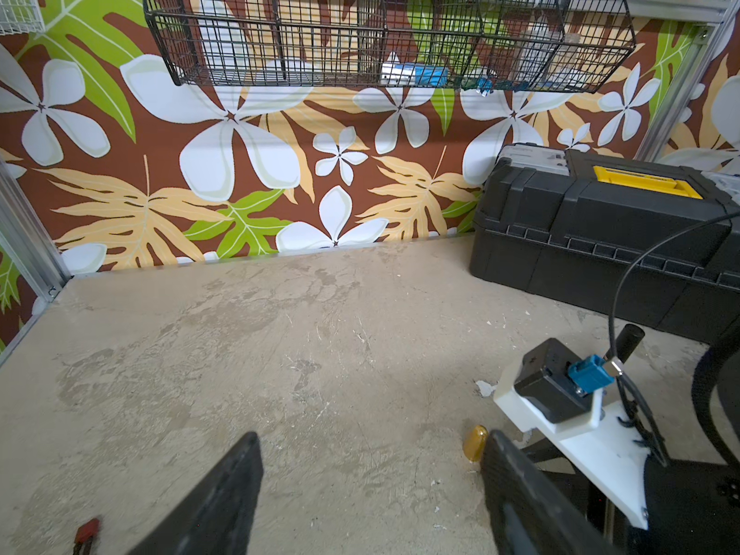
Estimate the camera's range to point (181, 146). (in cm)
48.4 cm
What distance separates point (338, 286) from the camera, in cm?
52.1 cm
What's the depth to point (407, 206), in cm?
64.4 cm
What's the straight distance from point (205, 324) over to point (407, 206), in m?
0.419 m
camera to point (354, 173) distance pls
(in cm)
57.7 cm
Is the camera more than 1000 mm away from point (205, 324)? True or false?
false
